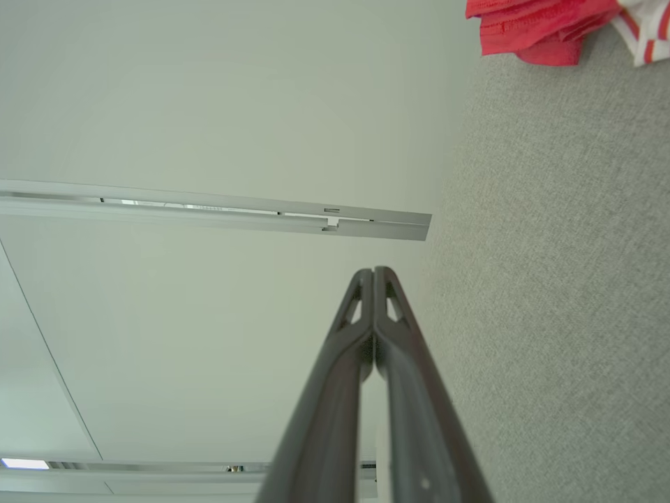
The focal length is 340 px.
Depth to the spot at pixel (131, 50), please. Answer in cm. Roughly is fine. 65 centimeters or so.
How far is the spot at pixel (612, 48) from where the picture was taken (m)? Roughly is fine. 0.16 meters or so.
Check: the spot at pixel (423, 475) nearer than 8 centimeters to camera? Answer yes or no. yes
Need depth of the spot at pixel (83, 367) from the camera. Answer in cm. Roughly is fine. It's about 104 centimeters away.
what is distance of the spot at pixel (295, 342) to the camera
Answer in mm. 1016 millimeters or so.
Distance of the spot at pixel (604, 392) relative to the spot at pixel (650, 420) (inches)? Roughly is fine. 1 inch
